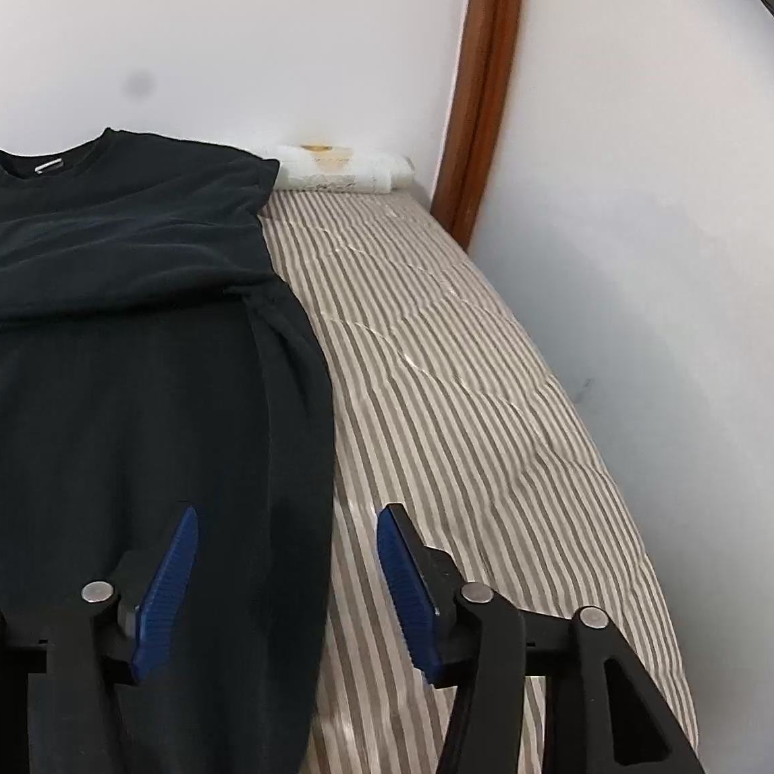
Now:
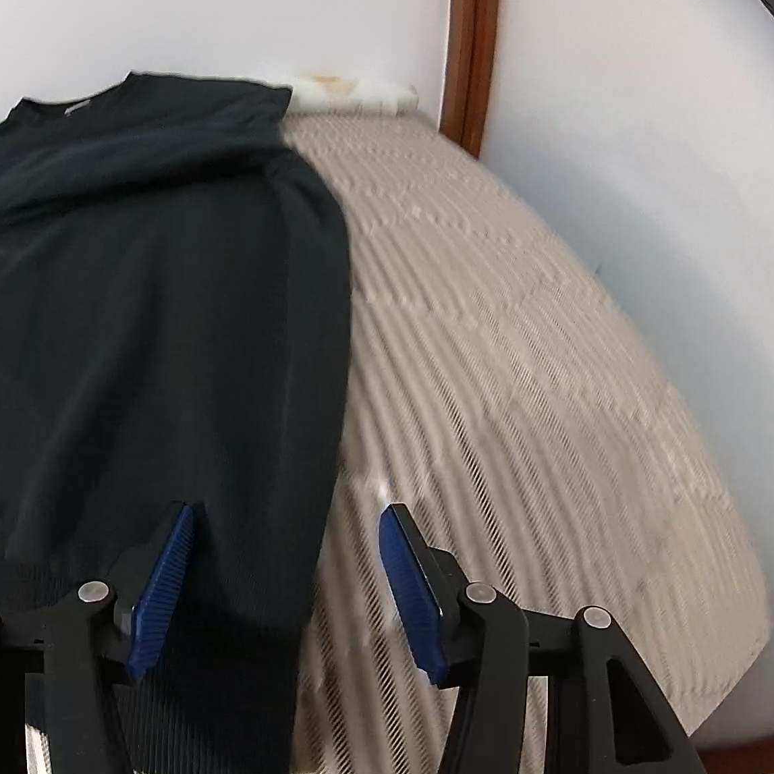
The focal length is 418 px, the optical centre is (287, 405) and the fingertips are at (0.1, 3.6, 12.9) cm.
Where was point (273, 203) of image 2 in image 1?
[253, 349]
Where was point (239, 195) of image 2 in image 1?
[219, 328]
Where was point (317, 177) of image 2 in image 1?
[299, 306]
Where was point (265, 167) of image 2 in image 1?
[245, 299]
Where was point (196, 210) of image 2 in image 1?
[171, 345]
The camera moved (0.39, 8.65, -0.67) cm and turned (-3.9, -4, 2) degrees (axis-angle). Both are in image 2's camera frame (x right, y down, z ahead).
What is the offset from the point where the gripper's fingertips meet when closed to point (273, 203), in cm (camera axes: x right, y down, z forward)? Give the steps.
Match in image 1: (253, 349)
Lens distortion: too large to triangulate
Depth: about 24.9 cm
Right of the camera: about -0.9 cm
Down from the camera: about -13.2 cm
Offset = (right, down, depth) - fingertips = (-0.9, -13.2, 24.9) - (0.1, 3.6, 12.9) = (-1.0, -16.8, 12.0) cm
If I closed now, would that point be between the fingertips? no
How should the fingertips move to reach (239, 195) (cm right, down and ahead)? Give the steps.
Match in image 1: (219, 328)
Lens distortion: too large to triangulate
Depth: about 25.9 cm
Right of the camera: about -3.2 cm
Down from the camera: about -14.4 cm
Offset = (right, down, depth) - fingertips = (-3.2, -14.4, 25.9) - (0.1, 3.6, 12.9) = (-3.3, -18.0, 13.0) cm
If I closed now, would that point be between the fingertips? no
